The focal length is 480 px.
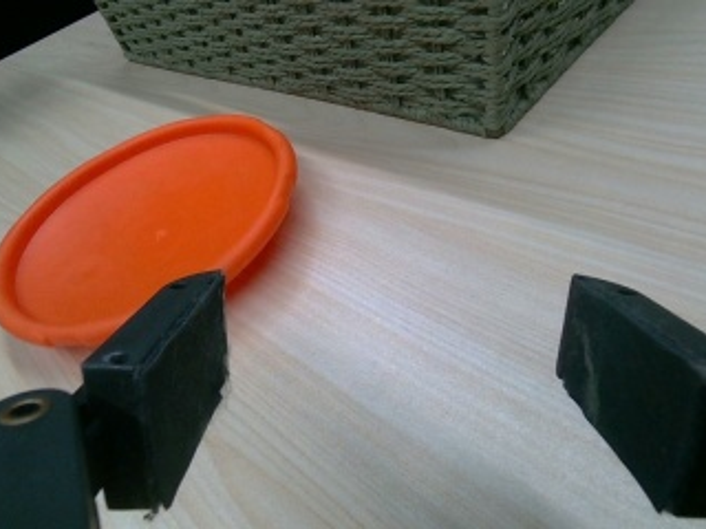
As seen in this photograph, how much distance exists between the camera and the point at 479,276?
7.00 inches

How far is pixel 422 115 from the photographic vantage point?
0.820ft

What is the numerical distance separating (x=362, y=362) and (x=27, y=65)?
56.9 cm

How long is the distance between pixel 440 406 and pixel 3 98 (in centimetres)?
52.9

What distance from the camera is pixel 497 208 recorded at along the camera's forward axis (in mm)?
200

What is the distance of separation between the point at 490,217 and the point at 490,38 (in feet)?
0.242

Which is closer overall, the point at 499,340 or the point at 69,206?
the point at 499,340

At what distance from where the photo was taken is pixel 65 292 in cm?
21.3

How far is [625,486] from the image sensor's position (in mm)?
122

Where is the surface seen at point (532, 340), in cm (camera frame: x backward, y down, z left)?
(-15.5, 2.5, -5.8)

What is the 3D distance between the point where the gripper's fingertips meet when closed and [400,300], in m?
0.067

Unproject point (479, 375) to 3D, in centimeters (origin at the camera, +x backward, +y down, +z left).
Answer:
(-15.1, 3.5, -4.0)

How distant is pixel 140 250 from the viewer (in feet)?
0.747

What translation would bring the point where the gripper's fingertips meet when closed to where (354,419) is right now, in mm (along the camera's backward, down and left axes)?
(-39, 41, 7)

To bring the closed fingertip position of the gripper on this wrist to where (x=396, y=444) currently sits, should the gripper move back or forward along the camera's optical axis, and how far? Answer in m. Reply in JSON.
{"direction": "forward", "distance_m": 0.030}

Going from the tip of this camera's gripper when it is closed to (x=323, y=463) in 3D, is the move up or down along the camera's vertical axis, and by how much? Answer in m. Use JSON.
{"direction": "down", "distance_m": 0.052}

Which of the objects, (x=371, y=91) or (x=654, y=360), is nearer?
(x=654, y=360)

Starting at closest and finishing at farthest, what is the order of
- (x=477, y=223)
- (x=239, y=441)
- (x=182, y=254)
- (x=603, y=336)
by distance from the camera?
1. (x=603, y=336)
2. (x=239, y=441)
3. (x=477, y=223)
4. (x=182, y=254)

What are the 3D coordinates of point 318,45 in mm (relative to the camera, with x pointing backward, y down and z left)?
(-267, -123, 19)

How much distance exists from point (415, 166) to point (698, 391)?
0.591 ft

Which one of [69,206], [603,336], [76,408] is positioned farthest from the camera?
[69,206]

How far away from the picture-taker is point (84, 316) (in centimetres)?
20.0

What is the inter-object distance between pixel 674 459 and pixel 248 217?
187mm

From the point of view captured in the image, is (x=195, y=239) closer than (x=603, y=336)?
No

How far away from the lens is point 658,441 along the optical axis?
0.234 ft

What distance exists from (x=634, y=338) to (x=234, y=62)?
1.061 feet

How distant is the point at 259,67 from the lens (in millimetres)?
316
